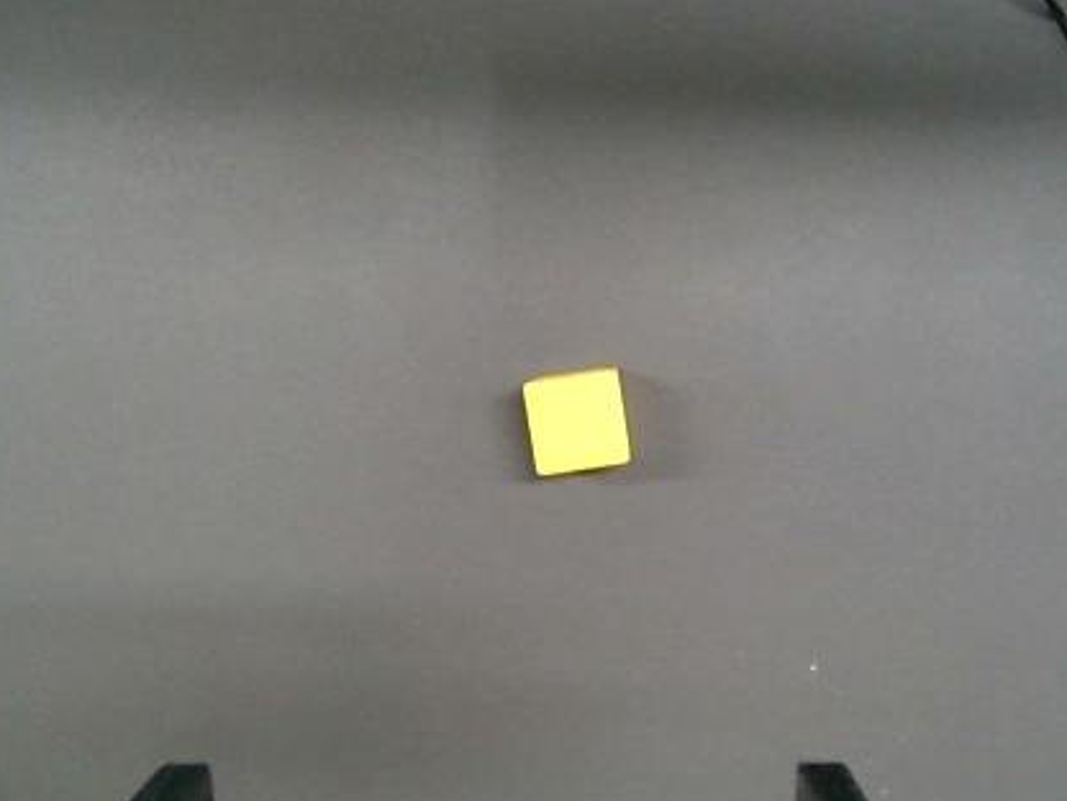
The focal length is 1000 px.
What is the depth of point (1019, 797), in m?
0.580
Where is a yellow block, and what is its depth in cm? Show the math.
Position in the image: (575, 406)
Edge pixels: (570, 374), (583, 471)
Size in the image = sqrt((583 - 570)**2 + (471 - 374)**2) = 98 px
Physical size ~ 5.1 cm
Distance = focal length * physical size / size in the image = 1000 * 5.1 / 98 = 52.0 cm
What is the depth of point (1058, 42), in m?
0.535
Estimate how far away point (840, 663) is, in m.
0.579
